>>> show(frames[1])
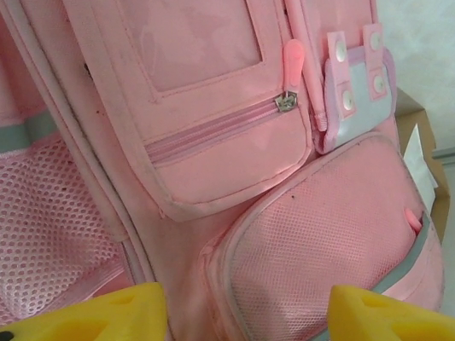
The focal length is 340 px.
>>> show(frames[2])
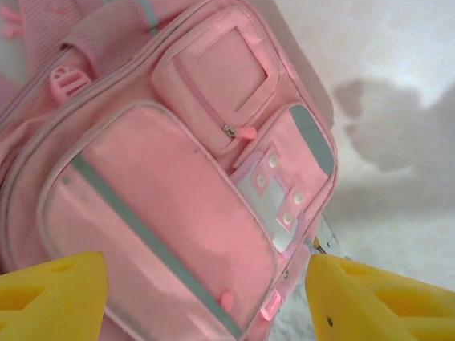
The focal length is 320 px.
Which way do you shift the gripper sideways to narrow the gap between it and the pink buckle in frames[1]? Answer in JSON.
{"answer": "right"}

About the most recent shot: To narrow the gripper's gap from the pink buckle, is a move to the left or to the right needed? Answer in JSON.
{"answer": "left"}

